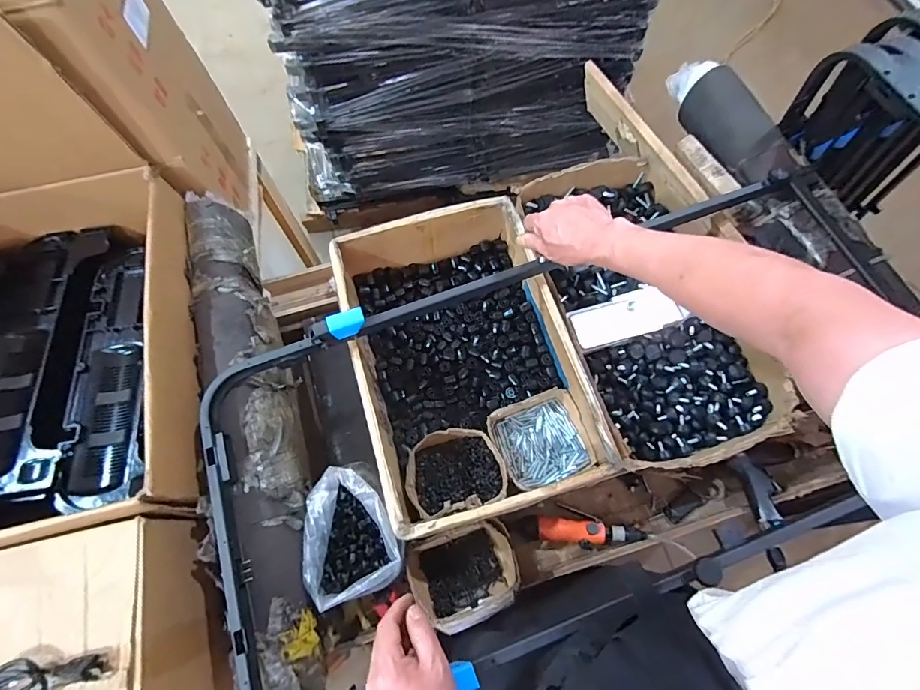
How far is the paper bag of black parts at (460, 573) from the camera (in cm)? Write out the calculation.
Edge pixels: (411, 591), (515, 556)
True span across the line of sight ≈ 18.3 cm
Apparent span = √((515 − 411)² + (591 − 556)²) = 110 px
Focal length ≈ 440 px
Depth = focal length × true span ÷ apparent span = 440 × 18.3 ÷ 110 = 73.2 cm
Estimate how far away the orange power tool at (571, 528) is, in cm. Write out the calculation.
Edge pixels: (512, 524), (645, 539)
True span across the line of sight ≈ 24.1 cm
Apparent span = √((645 − 512)² + (539 − 524)²) = 134 px
Depth = focal length × true span ÷ apparent span = 440 × 24.1 ÷ 134 = 79.1 cm
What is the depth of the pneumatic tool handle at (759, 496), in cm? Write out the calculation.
Edge pixels: (741, 453), (778, 526)
True span across the line of sight ≈ 14.4 cm
Apparent span = √((778 − 741)² + (526 − 453)²) = 82 px
Depth = focal length × true span ÷ apparent span = 440 × 14.4 ÷ 82 = 77.3 cm
